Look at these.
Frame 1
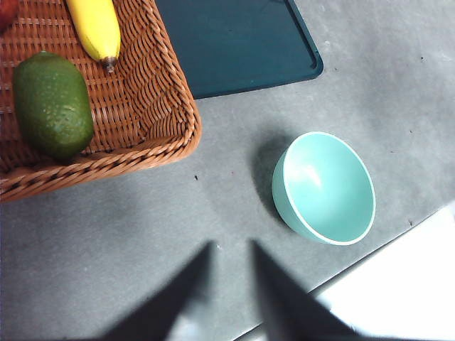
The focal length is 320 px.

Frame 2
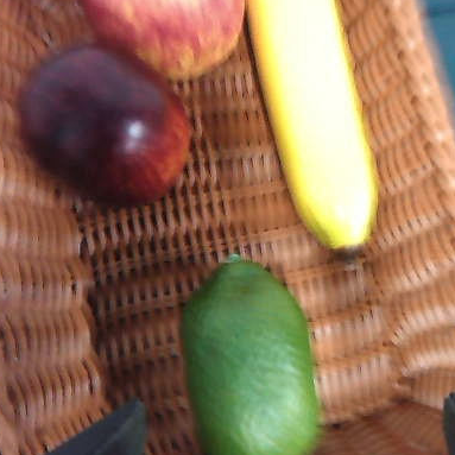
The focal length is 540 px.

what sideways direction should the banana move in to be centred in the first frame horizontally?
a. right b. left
a.
